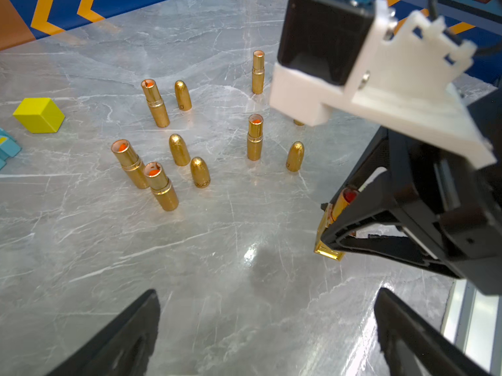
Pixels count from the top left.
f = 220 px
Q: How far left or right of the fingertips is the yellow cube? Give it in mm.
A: Probably 272mm to the left.
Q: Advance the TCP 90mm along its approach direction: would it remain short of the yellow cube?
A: yep
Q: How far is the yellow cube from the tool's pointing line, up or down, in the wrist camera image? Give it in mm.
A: 30mm up.
